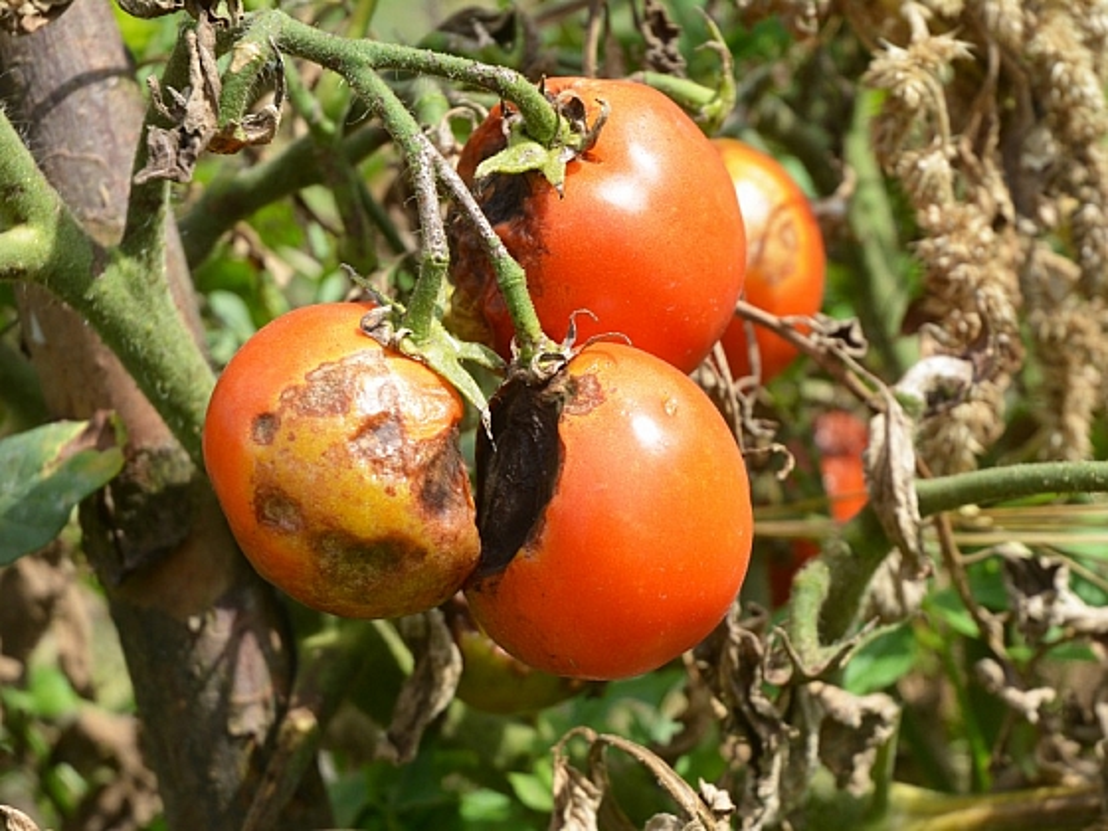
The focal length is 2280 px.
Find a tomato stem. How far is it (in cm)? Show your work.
Location: (418, 151)
Endpoints: (279, 12), (549, 345)
Span in the image = √((549 - 279)² + (345 - 12)²) = 429 px
Physical span ≈ 8.5 cm
Distance from the camera = focal length × physical span / span in the image = 2280 × 8.5 / 429 = 45.2 cm
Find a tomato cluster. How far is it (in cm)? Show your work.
Location: (554, 436)
Endpoints: (317, 608), (733, 204)
Span in the image = √((733 - 317)² + (608 - 204)²) = 580 px
Physical span ≈ 11.7 cm
Distance from the camera = focal length × physical span / span in the image = 2280 × 11.7 / 580 = 46.0 cm
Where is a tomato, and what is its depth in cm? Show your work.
Location: (612, 521)
Endpoints: (572, 675), (655, 359)
Span in the image = √((655 - 572)² + (675 - 359)²) = 327 px
Physical span ≈ 6.6 cm
Distance from the camera = focal length × physical span / span in the image = 2280 × 6.6 / 327 = 46.0 cm
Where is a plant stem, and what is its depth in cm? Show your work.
Location: (406, 62)
Endpoints: (252, 22), (553, 109)
Span in the image = √((553 - 252)² + (109 - 22)²) = 313 px
Physical span ≈ 6.2 cm
Distance from the camera = focal length × physical span / span in the image = 2280 × 6.2 / 313 = 45.2 cm
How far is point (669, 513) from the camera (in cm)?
45.7
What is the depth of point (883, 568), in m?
0.584
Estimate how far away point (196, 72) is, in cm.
44.3
